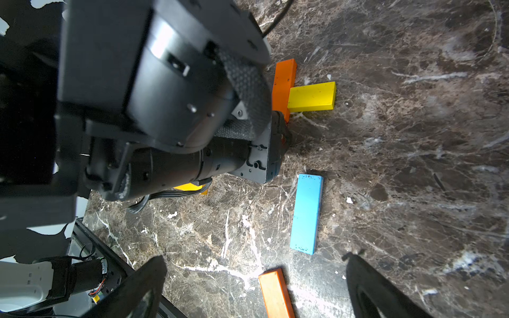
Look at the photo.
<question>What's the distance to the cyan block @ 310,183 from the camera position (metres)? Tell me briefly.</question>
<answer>In camera coordinates, the cyan block @ 310,183 has a depth of 0.220 metres.</answer>
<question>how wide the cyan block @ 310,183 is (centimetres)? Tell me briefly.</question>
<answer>To fit around the cyan block @ 310,183, the fingers should spread 2.9 centimetres.</answer>
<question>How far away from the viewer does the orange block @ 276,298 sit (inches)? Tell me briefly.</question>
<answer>The orange block @ 276,298 lies at roughly 8.5 inches from the camera.</answer>
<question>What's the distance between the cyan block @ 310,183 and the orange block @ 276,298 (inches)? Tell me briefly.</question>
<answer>The distance from the cyan block @ 310,183 to the orange block @ 276,298 is 5.4 inches.</answer>
